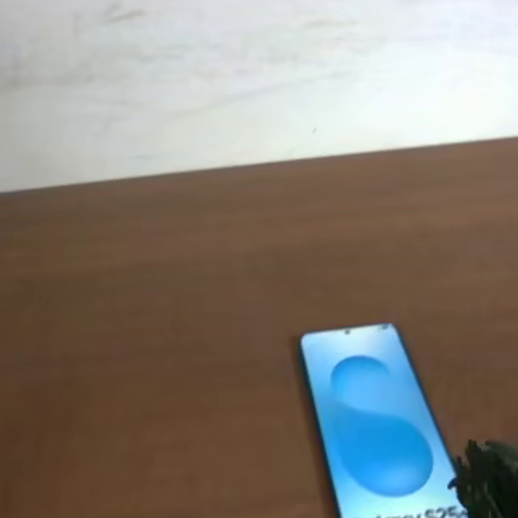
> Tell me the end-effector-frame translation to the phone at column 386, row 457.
Right: 9.6 centimeters; down: 16.9 centimeters; forward: 17.1 centimeters
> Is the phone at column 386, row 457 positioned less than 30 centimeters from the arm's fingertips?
Yep
